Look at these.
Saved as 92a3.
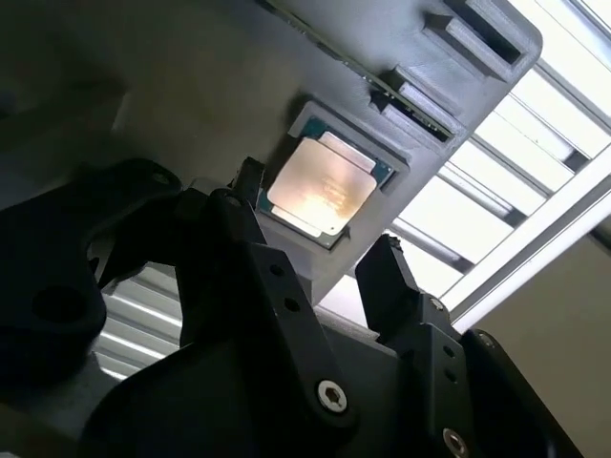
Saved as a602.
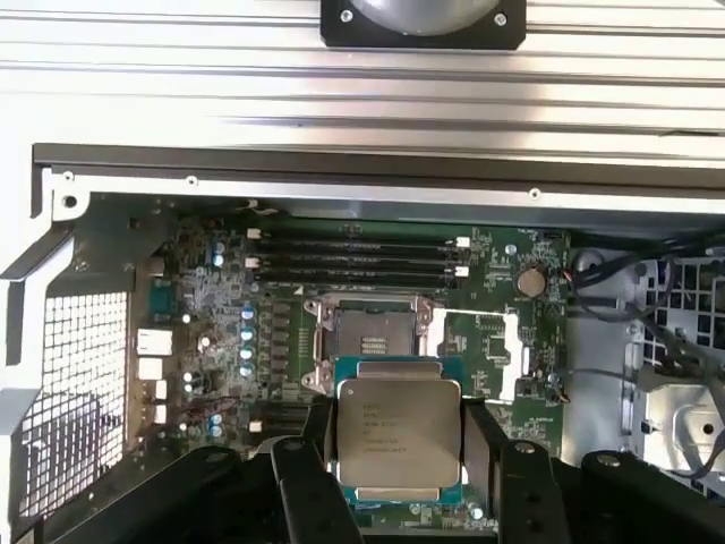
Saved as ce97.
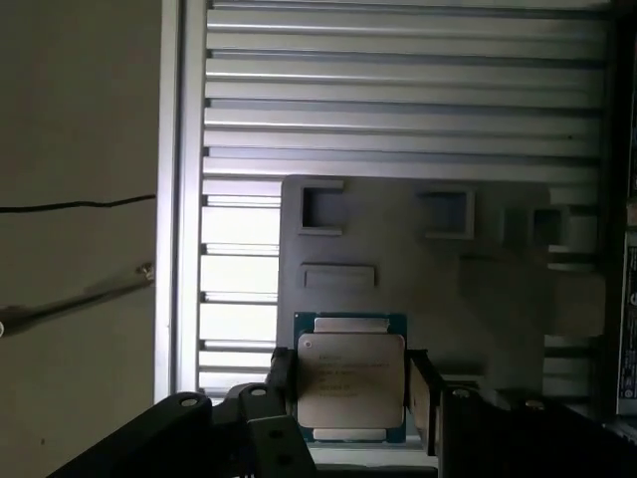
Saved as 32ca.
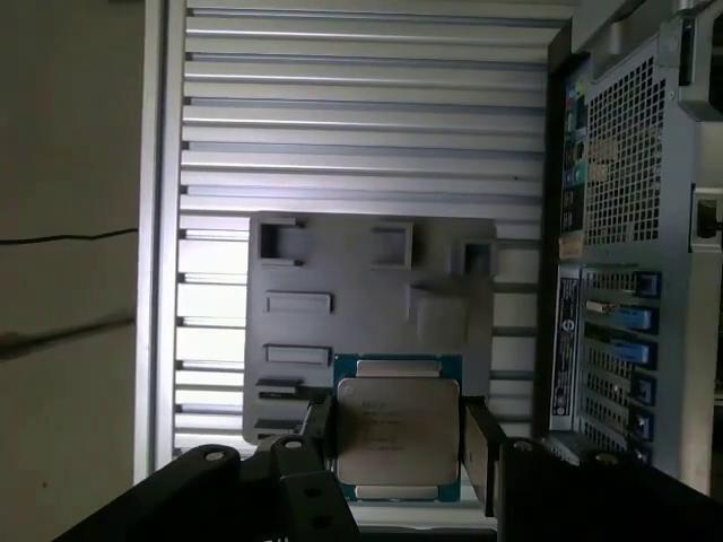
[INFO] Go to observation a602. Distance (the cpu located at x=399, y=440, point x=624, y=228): 27 centimetres
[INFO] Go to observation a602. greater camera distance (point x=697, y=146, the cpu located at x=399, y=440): point x=697, y=146
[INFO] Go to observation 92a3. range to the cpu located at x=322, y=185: 18 centimetres
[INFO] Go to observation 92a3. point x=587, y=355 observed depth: 137 centimetres
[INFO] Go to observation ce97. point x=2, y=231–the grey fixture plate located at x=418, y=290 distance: 131 centimetres
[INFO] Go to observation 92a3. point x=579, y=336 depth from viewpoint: 131 centimetres
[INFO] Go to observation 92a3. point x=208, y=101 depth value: 17 centimetres
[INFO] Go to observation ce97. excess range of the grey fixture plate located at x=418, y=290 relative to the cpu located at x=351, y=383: 16 centimetres
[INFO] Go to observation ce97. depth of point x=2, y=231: 115 centimetres
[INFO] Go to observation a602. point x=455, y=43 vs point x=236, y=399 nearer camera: point x=455, y=43
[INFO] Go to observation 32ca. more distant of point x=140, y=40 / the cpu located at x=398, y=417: point x=140, y=40
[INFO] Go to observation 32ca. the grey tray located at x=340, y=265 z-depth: 39 centimetres
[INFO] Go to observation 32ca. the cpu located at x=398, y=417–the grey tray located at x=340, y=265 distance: 25 centimetres
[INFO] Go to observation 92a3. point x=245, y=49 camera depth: 16 centimetres
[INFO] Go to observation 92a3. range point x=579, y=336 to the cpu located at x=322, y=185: 153 centimetres
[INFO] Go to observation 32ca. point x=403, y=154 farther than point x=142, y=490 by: 31 centimetres
